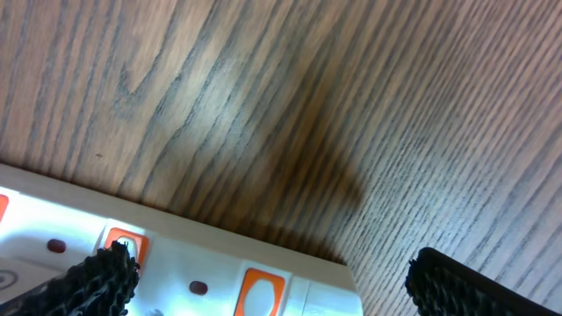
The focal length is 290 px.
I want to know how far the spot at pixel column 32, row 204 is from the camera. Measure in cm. 10.6 cm
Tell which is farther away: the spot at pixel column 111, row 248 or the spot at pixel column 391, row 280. The spot at pixel column 391, row 280
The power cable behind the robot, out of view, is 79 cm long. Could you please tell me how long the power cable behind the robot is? 79 cm
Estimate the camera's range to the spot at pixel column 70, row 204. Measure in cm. 10.9 cm
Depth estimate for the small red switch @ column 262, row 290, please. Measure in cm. 10.7 cm
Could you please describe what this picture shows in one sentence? A white object with orange rectangular parts and dark round spots lies on a brown wood-grain surface, with black gripper tips visible at the bottom edge.
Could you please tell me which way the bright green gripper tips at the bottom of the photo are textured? The gripper tips are black, not green.
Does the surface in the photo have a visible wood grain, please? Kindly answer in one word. Yes
